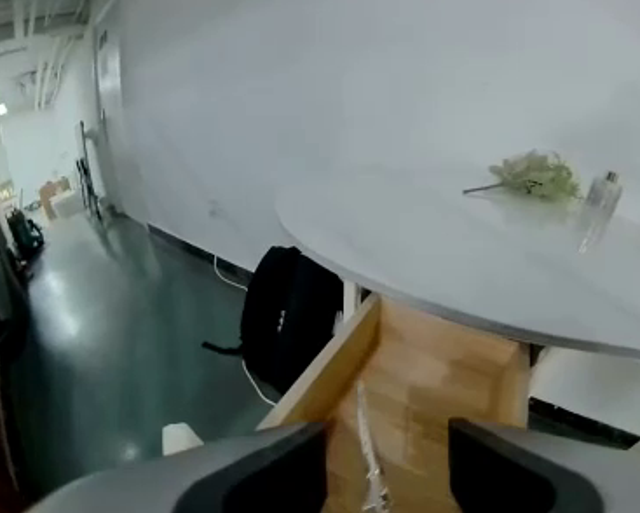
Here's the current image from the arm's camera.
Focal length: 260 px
The black bag @ (285, 307) — depth?
a) 136.4 centimetres b) 79.8 centimetres
-> b) 79.8 centimetres
Not the pixel distance, the real one: how far is the black bag @ (285, 307) from the point at (222, 102)?
a) 53.1 centimetres b) 94.1 centimetres
-> b) 94.1 centimetres
Which one's further back, the little bottle @ (607, 191) or the thin pale makeup stick @ (367, 444)?
a) the thin pale makeup stick b) the little bottle
-> b) the little bottle
